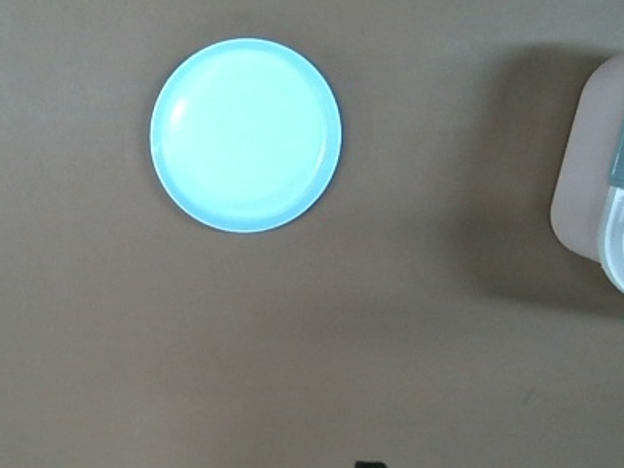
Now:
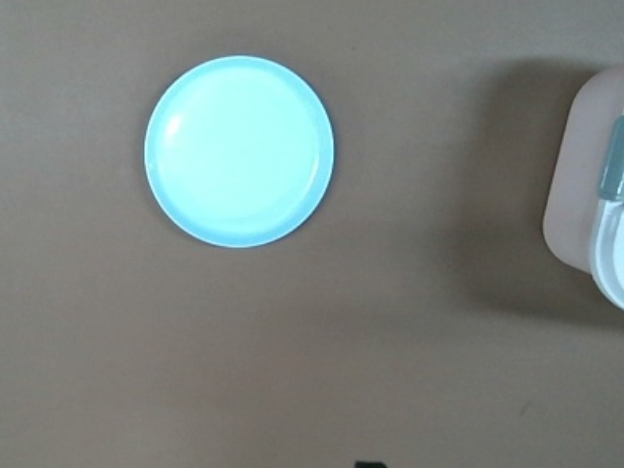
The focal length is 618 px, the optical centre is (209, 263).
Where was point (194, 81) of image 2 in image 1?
[201, 64]
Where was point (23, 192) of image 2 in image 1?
[27, 175]
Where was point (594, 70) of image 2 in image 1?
[606, 56]
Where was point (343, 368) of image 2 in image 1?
[348, 355]
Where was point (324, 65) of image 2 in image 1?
[332, 49]
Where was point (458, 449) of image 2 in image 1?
[461, 437]
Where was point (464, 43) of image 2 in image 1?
[474, 27]
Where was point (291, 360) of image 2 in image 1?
[295, 347]
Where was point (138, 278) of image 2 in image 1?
[143, 263]
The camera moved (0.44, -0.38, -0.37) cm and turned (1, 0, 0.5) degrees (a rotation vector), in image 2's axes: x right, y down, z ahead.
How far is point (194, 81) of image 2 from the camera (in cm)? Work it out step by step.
Match in image 1: (201, 64)
Lens distortion: small
Corrected for the turn = (201, 64) rotated by (-1, 0, -0.5) degrees = (199, 76)
Shift in x = 199 - 194 = 5 px, too small to triangulate
Depth by eye ~ 60.1 cm
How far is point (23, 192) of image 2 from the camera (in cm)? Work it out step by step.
Match in image 1: (27, 175)
Lens distortion: small
Corrected for the turn = (27, 175) rotated by (-1, 0, -0.5) degrees = (27, 188)
Shift in x = 27 - 23 = 4 px, too small to triangulate
Depth by eye ~ 63.6 cm
